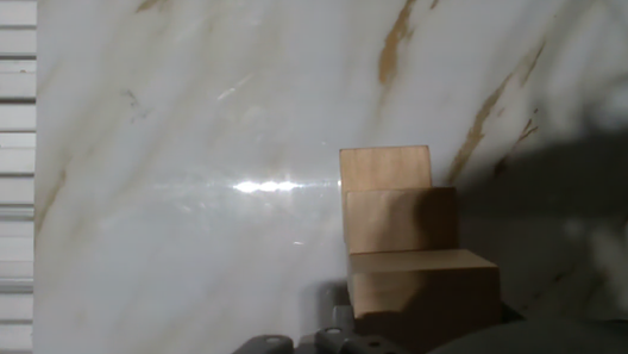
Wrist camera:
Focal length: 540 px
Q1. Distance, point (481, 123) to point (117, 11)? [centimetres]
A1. about 23.6 cm

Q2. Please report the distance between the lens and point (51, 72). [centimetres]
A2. about 34.2 cm

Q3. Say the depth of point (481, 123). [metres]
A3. about 0.332 m

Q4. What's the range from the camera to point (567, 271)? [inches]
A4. about 12.8 in

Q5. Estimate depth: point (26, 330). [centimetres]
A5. about 33.4 cm

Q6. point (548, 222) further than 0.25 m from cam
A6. yep

